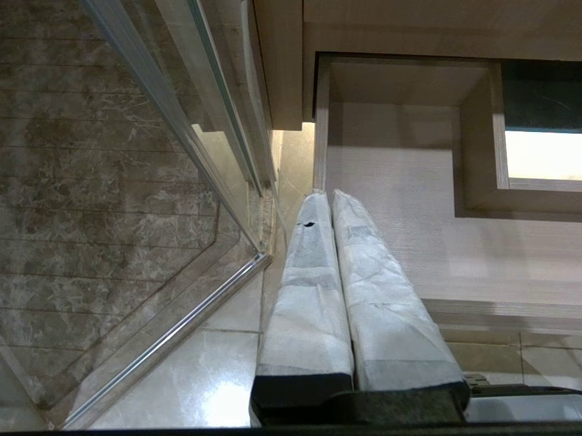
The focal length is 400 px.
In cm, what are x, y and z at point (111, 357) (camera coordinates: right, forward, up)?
(-38.6, 84.2, -30.1)

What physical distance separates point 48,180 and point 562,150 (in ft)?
3.722

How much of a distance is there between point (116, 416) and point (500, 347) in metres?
0.852

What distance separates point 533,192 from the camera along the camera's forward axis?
0.570m

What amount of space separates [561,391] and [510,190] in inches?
13.72

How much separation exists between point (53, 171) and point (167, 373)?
0.572 metres

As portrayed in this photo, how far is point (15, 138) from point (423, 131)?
39.06 inches

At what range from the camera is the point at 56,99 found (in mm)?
1044

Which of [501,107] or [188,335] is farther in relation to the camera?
[188,335]

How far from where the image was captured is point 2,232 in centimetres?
94.1

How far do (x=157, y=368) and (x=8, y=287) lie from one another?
0.399 meters

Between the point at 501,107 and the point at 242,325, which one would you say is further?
the point at 242,325

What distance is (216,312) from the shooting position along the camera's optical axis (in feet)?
2.924

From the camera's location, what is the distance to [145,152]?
38.79 inches

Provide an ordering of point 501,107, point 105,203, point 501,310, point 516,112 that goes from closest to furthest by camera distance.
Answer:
1. point 501,310
2. point 501,107
3. point 516,112
4. point 105,203

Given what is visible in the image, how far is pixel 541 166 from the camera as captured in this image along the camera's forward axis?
0.727 meters

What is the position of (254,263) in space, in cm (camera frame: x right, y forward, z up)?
(-8.1, 88.0, -10.2)

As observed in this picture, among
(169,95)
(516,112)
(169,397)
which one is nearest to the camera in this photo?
(169,95)

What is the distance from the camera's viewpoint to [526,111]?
75.9cm

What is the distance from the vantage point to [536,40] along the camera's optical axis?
1.665ft

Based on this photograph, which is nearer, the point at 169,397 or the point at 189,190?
the point at 169,397

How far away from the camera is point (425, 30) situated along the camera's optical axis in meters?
0.503

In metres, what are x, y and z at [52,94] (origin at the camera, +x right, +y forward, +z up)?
(-0.632, 1.050, 0.328)
